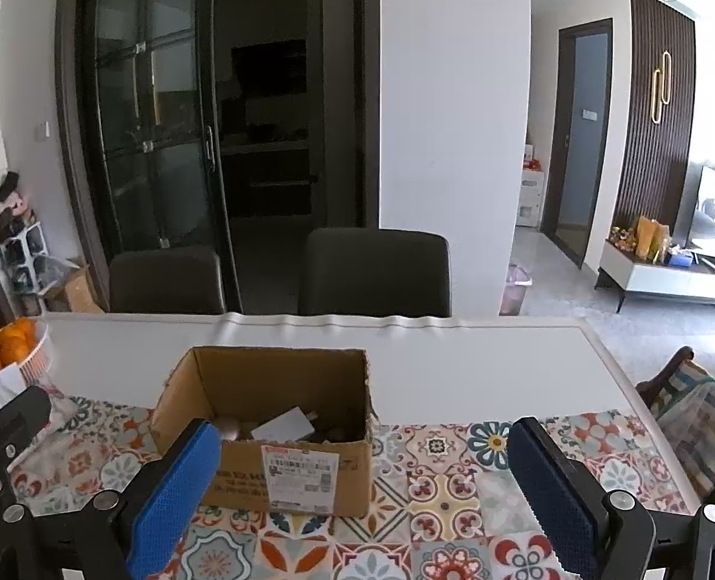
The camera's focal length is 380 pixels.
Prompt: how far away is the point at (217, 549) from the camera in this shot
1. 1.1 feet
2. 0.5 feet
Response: 1

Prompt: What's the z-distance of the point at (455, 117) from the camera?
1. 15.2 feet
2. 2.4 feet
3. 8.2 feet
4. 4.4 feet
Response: 4

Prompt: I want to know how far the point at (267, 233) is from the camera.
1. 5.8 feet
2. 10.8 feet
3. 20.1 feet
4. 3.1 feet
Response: 2

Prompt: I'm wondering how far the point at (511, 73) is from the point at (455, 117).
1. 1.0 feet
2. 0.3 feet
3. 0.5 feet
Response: 1

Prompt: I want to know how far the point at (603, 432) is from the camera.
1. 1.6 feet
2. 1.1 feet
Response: 1

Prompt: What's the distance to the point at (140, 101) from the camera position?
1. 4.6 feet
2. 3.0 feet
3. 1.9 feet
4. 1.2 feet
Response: 1

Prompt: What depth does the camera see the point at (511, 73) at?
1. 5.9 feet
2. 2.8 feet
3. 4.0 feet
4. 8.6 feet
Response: 3

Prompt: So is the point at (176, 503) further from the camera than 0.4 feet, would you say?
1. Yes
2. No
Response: 2

